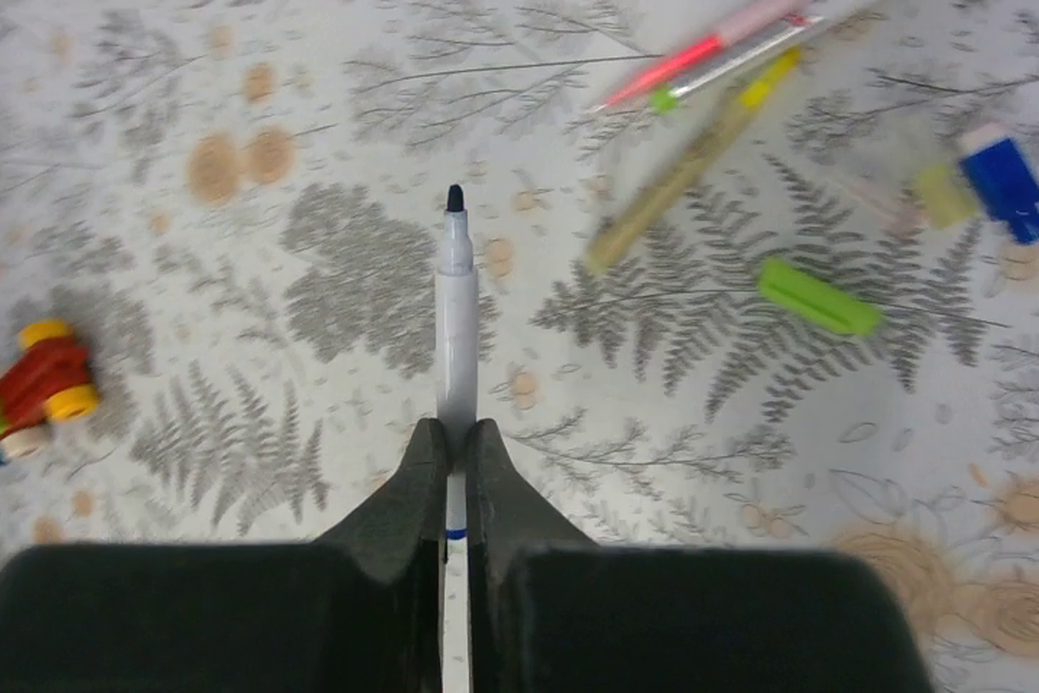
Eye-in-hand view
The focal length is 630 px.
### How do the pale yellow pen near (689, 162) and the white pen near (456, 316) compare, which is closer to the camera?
the white pen

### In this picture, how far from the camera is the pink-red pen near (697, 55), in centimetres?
approx. 23.0cm

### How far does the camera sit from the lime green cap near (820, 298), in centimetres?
approx. 21.7cm

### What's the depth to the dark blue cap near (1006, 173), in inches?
approx. 7.5in

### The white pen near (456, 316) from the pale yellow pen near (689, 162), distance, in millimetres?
approx. 152mm

